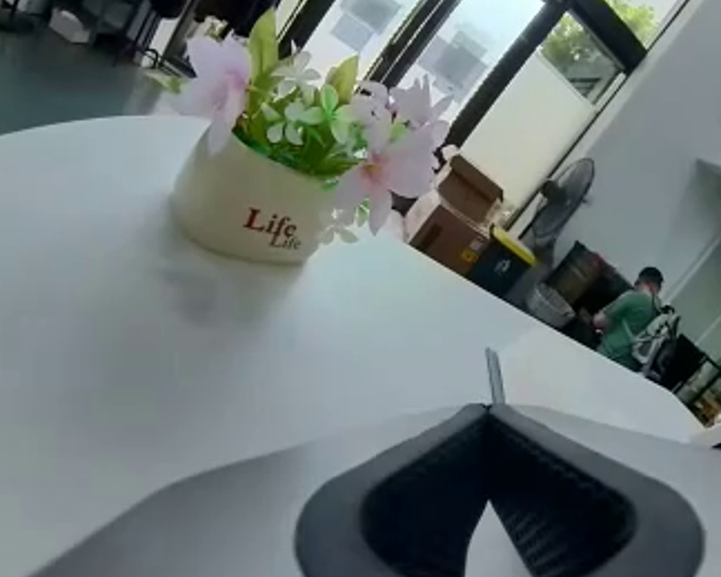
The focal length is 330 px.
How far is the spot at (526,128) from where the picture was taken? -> about 2.48 m
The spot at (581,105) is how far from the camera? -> about 2.29 m
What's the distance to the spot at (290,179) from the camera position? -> about 0.23 m
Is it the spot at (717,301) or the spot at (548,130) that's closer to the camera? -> the spot at (548,130)
